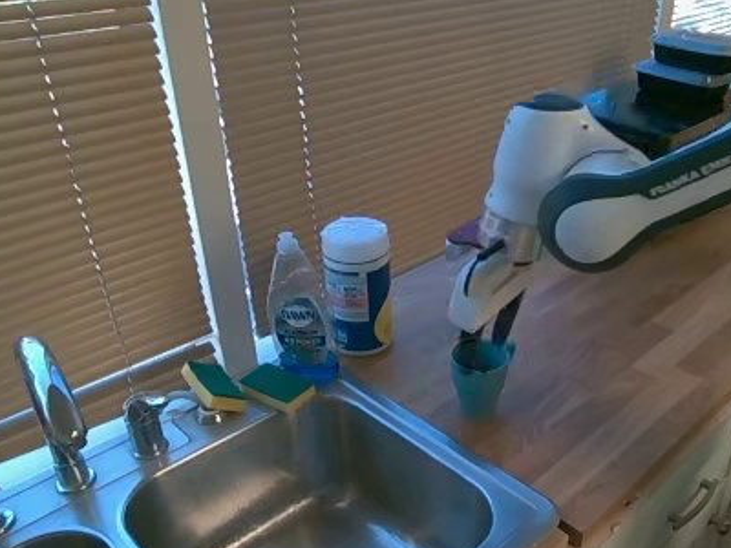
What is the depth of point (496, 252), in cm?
82.8
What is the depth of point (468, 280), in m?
0.804
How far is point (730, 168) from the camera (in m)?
0.642
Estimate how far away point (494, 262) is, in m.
0.832
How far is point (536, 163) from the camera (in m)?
0.773
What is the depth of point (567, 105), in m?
0.760
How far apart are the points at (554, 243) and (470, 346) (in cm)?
22.7
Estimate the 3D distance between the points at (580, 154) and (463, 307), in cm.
20.8
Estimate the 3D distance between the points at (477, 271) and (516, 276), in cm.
9.0
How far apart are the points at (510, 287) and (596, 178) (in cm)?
22.0
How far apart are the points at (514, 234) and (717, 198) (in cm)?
23.0
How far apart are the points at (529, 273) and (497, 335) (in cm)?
11.5
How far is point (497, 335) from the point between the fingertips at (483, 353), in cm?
4.0
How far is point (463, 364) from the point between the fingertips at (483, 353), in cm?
5.0
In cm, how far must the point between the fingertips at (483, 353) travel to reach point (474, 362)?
5.4
